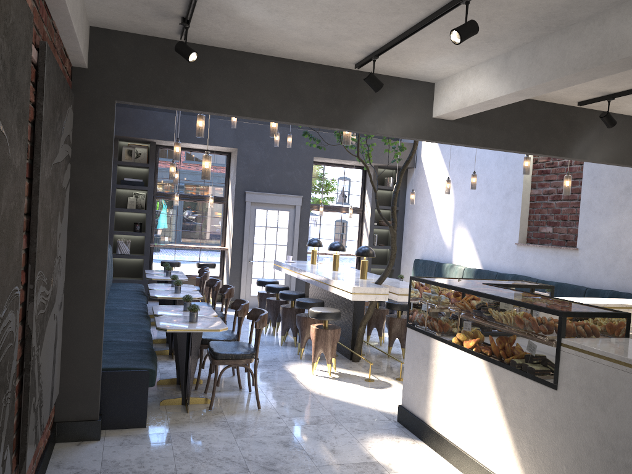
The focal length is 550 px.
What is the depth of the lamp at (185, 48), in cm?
363.6
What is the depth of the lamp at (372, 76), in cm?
407.6
